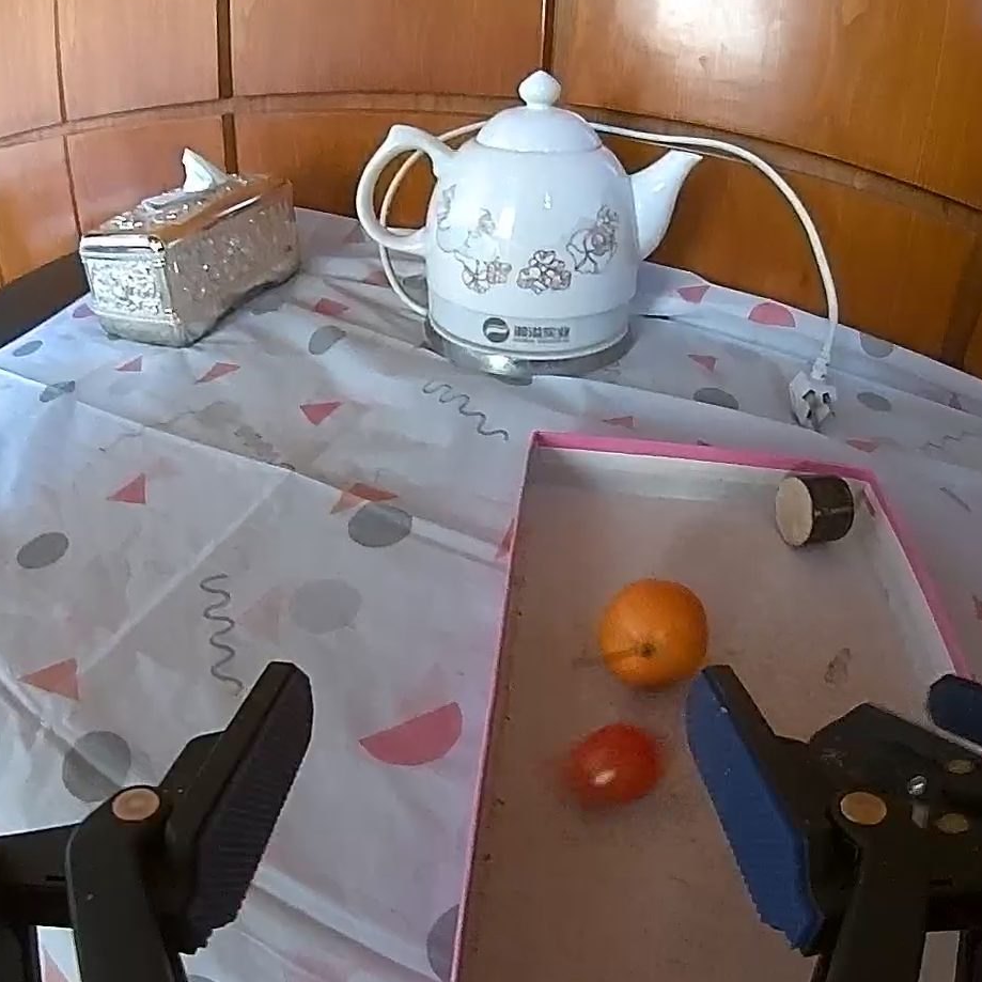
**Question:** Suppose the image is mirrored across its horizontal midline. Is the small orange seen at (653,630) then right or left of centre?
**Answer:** right

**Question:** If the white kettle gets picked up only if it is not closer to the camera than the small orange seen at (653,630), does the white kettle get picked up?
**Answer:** yes

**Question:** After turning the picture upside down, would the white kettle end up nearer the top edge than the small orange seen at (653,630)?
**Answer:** no

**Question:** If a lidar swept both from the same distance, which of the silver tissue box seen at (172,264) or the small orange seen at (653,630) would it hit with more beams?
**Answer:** the silver tissue box

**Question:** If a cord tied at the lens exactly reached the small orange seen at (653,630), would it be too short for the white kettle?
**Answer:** yes

